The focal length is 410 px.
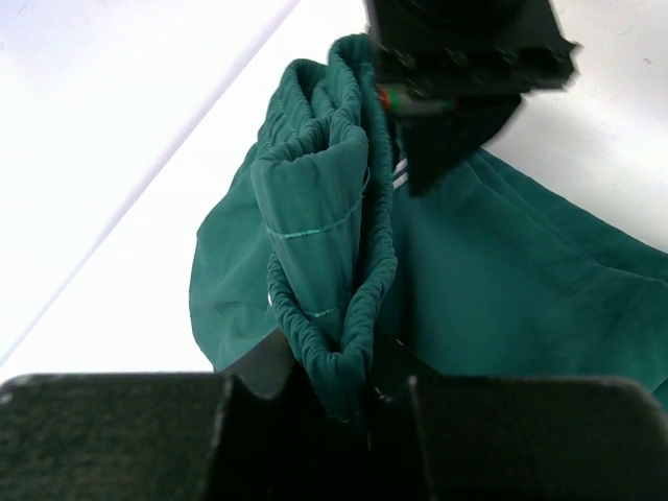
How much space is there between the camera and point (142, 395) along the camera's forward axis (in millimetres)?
35

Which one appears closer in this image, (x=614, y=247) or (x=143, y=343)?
(x=614, y=247)

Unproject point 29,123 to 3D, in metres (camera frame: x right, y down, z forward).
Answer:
(-0.378, -0.152, 0.511)

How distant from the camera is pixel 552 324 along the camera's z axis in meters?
0.216

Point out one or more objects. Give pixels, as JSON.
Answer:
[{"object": "band", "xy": [318, 240]}]

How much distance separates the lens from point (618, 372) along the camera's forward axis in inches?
7.54

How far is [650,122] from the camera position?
0.762 ft

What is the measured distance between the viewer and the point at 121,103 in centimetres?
54.3

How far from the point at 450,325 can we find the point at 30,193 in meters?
0.590

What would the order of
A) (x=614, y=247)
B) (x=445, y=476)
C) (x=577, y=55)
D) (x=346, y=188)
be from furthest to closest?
(x=577, y=55) → (x=614, y=247) → (x=346, y=188) → (x=445, y=476)

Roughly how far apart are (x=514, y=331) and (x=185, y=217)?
16.33 inches

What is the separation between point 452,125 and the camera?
0.180m

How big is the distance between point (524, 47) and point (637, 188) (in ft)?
0.383

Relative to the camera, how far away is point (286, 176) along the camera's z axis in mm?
80

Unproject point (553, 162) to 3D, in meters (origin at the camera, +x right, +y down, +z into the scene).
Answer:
(0.137, -0.053, 0.257)

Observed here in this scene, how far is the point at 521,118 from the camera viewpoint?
28.3 cm

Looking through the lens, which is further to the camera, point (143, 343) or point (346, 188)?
point (143, 343)

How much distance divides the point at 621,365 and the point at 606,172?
0.362 feet
